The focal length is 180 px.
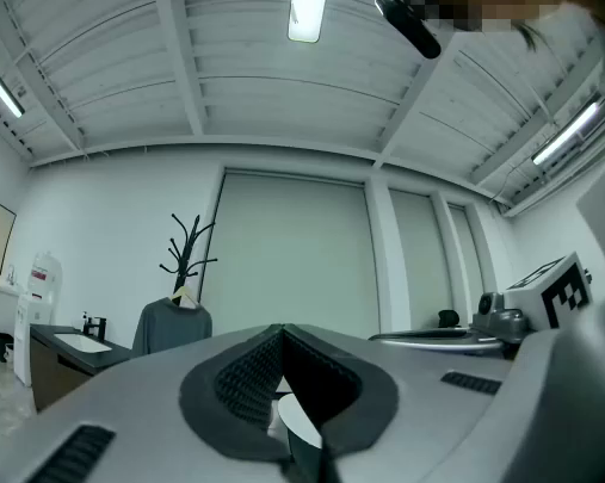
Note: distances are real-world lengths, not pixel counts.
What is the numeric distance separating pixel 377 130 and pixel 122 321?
303.7 centimetres

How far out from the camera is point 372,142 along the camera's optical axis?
1904 millimetres

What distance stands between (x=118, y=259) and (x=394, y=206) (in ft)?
9.663

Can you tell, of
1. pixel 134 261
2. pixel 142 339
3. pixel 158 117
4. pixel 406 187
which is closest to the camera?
pixel 142 339

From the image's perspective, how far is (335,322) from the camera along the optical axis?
148.3cm

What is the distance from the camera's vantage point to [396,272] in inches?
62.61

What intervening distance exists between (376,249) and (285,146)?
1.406 meters

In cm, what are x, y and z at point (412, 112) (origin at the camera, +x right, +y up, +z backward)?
(106.1, 119.3, -136.4)

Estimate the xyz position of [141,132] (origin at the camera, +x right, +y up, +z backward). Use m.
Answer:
(-1.850, 1.291, -1.420)

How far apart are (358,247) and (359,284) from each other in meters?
0.370

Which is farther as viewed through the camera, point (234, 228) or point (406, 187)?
point (406, 187)

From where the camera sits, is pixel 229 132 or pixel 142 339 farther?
pixel 229 132

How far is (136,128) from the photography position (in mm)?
1384

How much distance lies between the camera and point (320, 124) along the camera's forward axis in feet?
5.560

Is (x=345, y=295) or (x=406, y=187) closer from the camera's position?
(x=345, y=295)

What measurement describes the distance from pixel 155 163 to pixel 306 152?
170.9 centimetres

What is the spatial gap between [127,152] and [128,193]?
771mm

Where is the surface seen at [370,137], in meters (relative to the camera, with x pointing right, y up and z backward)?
(0.794, 1.170, -1.844)

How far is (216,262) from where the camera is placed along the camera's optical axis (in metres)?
1.455

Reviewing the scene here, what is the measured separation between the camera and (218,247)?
1.508 metres

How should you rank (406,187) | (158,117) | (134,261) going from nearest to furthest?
1. (134,261)
2. (158,117)
3. (406,187)

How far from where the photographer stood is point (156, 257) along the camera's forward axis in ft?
3.979

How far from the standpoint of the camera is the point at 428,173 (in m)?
2.091
